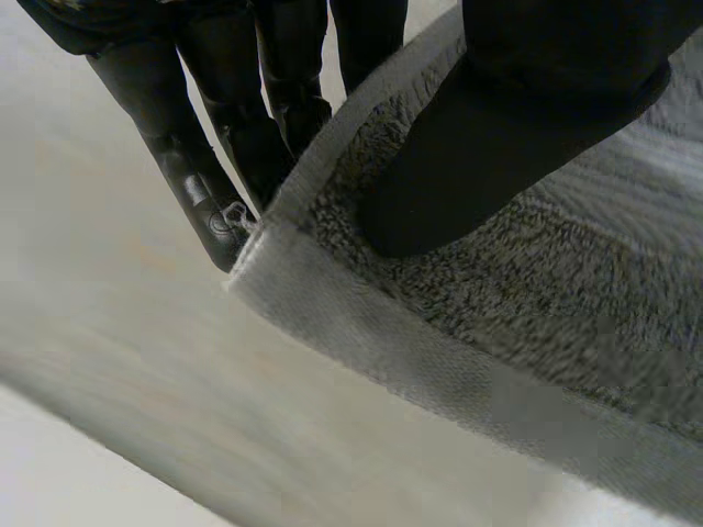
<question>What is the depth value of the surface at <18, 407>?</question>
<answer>0.530 m</answer>
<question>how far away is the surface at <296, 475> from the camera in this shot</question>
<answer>0.522 m</answer>
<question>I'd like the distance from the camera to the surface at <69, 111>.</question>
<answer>0.530 m</answer>
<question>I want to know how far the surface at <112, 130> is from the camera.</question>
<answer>0.530 m</answer>
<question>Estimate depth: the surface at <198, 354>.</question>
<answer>0.525 m</answer>
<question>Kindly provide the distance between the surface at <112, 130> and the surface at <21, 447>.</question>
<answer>0.409 m</answer>
